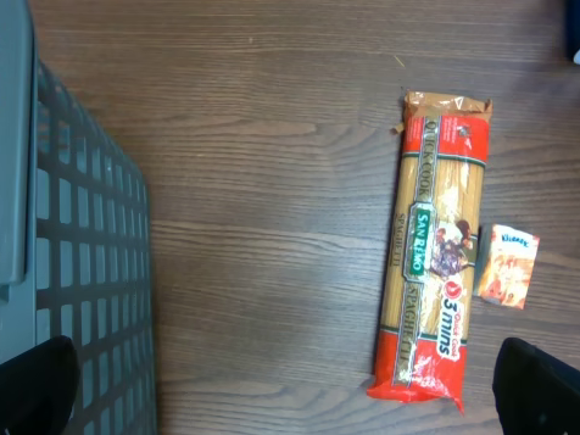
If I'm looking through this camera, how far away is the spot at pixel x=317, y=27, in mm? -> 462 mm.
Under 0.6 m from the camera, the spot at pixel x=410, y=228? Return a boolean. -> True
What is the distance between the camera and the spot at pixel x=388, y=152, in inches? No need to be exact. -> 17 in.
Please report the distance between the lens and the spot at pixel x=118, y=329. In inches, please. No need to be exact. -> 12 in.
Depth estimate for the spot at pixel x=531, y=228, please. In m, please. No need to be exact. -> 0.42 m.
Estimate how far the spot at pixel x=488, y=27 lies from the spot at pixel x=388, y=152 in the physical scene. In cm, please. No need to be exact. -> 19 cm.
